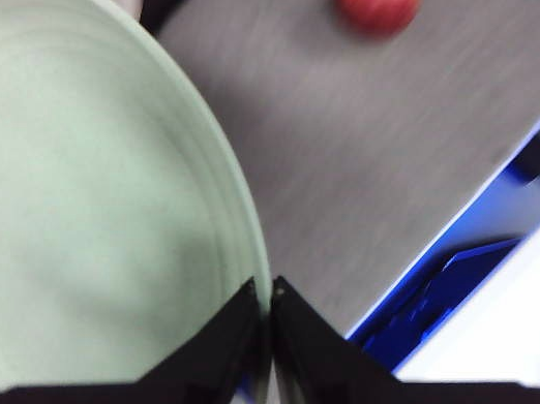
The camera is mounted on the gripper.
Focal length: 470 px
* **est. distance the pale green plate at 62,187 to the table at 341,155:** 28 centimeters
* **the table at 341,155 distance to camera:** 41 centimeters
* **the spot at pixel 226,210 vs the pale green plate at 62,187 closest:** the spot at pixel 226,210
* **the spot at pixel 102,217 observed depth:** 17 centimeters
